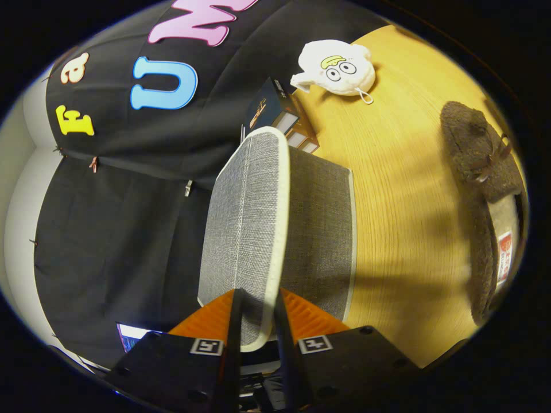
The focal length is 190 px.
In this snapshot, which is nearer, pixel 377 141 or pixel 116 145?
pixel 377 141

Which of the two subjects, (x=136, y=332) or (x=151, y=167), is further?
(x=151, y=167)

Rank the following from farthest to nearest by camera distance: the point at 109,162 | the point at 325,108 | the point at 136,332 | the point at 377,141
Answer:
the point at 109,162 → the point at 136,332 → the point at 325,108 → the point at 377,141

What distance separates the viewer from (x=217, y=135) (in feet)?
2.729

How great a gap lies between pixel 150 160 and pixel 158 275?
77.9 centimetres

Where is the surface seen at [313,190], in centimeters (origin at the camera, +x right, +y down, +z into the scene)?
(4.6, -2.2, 22.1)

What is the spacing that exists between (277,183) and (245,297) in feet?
0.352

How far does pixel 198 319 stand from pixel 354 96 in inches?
18.01

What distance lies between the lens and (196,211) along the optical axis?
1072 mm

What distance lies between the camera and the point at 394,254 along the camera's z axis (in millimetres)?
196

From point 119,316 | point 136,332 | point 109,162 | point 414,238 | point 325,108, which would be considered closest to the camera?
point 414,238

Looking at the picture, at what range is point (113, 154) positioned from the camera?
789mm

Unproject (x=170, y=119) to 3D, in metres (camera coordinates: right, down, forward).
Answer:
(-0.476, -0.479, 0.695)

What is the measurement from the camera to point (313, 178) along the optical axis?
226 mm

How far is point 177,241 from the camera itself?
0.966 meters

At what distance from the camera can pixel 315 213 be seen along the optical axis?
214mm

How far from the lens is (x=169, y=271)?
89.1 centimetres

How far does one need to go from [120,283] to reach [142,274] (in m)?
0.169

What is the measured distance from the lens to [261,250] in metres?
0.138

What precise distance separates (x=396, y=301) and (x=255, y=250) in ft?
0.632

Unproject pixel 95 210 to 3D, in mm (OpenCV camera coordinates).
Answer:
(-1083, 13, 749)

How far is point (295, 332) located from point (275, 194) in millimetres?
109
